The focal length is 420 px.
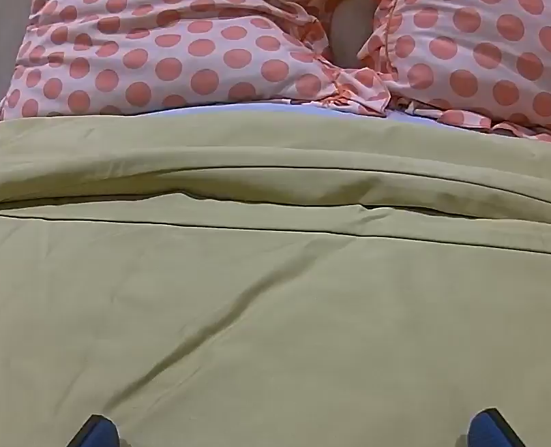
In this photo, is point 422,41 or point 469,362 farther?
point 422,41

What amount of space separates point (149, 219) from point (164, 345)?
9.5 centimetres

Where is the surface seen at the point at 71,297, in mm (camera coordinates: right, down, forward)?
(-88, 29, 165)

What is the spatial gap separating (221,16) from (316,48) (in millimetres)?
136

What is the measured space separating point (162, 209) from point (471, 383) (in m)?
0.177

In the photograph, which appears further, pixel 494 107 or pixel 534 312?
pixel 494 107

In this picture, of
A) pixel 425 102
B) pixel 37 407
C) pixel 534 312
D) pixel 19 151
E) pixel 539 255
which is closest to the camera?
pixel 37 407

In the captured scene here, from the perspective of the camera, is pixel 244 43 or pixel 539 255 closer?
pixel 539 255

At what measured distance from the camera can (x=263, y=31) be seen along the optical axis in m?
0.453

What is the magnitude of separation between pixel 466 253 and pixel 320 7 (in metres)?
0.467

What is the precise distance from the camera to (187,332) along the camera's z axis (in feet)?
0.478

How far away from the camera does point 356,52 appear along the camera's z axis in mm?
556

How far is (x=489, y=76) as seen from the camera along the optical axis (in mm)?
364

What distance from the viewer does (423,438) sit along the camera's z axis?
0.105 metres

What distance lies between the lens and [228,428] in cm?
11.2

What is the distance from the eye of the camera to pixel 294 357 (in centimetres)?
13.5

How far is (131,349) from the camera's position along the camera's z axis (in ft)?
0.454

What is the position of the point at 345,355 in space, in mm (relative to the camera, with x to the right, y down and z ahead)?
(23, 44, 135)

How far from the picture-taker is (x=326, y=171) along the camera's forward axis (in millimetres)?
226

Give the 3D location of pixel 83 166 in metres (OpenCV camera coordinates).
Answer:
(-0.119, -0.039, 0.243)

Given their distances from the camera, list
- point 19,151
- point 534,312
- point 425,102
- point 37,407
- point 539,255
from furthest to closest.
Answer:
point 425,102, point 19,151, point 539,255, point 534,312, point 37,407

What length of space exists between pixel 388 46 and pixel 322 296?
1.221 ft

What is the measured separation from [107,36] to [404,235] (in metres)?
0.425
